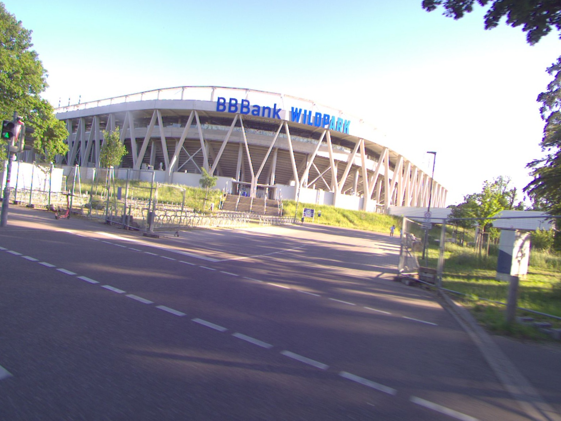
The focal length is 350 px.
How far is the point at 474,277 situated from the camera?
14.0 meters

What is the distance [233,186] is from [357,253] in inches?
2410

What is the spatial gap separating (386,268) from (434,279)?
3.96 m

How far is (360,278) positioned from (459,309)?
3.72 metres

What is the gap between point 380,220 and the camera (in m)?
72.2

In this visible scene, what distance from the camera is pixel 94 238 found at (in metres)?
11.2

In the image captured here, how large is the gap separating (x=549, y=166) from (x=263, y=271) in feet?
63.7

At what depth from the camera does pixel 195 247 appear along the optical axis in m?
13.1

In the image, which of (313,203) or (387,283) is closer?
(387,283)

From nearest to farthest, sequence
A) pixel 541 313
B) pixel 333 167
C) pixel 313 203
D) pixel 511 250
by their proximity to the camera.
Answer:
pixel 541 313 → pixel 511 250 → pixel 313 203 → pixel 333 167

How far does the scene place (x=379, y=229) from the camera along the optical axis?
206 ft

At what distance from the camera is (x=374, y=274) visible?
1217cm

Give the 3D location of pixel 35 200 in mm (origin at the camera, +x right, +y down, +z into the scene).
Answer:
(-14963, -560, 21059)

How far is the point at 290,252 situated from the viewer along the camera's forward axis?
16239mm

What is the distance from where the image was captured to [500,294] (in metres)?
9.69

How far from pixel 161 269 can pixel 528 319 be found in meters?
7.29

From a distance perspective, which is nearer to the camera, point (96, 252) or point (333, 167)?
point (96, 252)

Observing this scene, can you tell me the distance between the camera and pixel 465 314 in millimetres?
6710

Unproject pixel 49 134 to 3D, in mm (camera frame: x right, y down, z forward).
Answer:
(-36127, -11374, 54221)

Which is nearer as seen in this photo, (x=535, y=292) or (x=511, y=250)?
(x=535, y=292)

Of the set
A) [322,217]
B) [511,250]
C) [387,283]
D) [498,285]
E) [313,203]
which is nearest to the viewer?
[387,283]

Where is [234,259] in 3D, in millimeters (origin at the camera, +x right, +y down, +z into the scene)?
(-1464, 1492, 10921)

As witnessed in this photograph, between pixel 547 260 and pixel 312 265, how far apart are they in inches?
906
